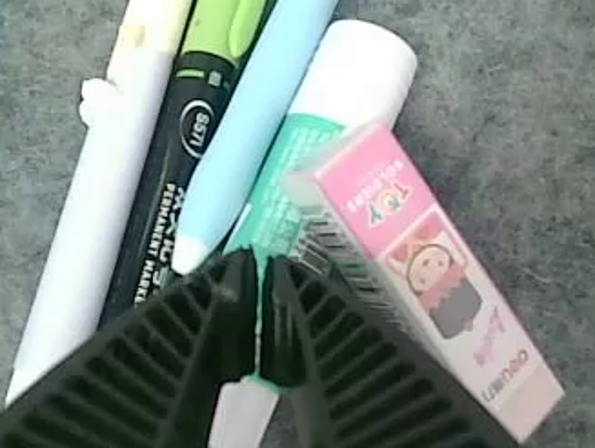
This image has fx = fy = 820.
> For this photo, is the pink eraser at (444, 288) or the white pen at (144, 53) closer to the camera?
pink eraser
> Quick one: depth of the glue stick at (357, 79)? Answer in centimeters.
15.3
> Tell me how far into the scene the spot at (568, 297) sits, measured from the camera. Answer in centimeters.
16.1
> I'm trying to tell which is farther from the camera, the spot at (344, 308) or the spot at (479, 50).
spot at (479, 50)
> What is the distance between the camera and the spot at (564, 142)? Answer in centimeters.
16.8
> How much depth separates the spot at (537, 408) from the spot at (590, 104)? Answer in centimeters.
2.4
